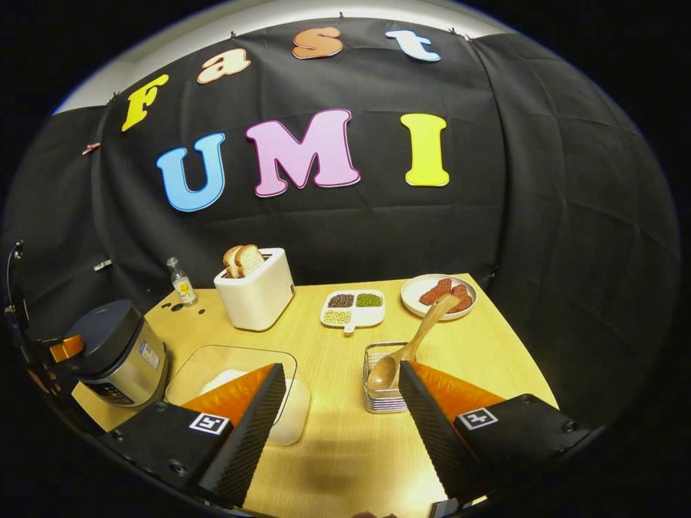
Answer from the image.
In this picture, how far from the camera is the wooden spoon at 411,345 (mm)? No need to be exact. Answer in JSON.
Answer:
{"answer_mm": 295}
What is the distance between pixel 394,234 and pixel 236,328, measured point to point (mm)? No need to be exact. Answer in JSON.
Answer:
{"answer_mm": 612}
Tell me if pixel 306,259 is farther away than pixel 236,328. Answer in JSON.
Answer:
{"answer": true}
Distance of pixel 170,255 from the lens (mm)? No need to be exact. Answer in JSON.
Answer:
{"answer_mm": 745}
